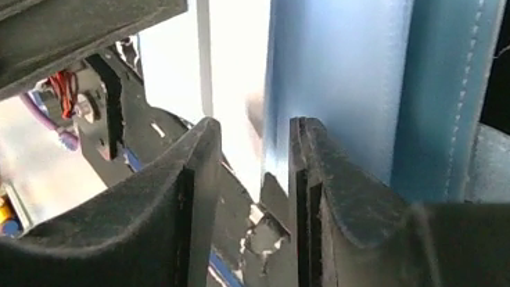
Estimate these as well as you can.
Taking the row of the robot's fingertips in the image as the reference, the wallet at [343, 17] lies above it.
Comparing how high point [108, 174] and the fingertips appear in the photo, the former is lower.
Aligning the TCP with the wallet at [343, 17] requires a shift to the right.
